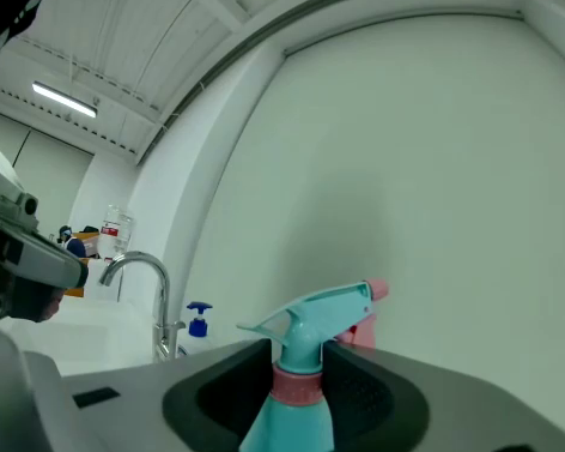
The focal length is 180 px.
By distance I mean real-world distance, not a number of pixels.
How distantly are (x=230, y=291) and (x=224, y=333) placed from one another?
0.137 m

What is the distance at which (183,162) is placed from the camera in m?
0.789

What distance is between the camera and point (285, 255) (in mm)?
468

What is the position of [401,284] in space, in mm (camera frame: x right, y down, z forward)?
(220, 104, 280)

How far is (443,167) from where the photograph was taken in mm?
299

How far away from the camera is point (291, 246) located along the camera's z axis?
18.40 inches

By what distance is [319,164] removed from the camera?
511 millimetres

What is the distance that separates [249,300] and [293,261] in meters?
0.181

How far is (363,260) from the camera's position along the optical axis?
34.2cm

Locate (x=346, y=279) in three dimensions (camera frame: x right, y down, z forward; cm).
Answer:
(13.3, 11.0, 34.8)

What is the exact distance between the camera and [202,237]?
2.391ft

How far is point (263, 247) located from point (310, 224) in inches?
6.28

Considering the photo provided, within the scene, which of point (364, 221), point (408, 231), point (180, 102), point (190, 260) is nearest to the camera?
point (408, 231)

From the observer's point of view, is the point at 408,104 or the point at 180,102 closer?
the point at 408,104

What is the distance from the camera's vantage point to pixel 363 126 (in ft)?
1.525

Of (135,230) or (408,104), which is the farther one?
(135,230)

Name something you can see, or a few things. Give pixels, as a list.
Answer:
- teal spray bottle (290,425)

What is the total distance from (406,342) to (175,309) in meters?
0.720
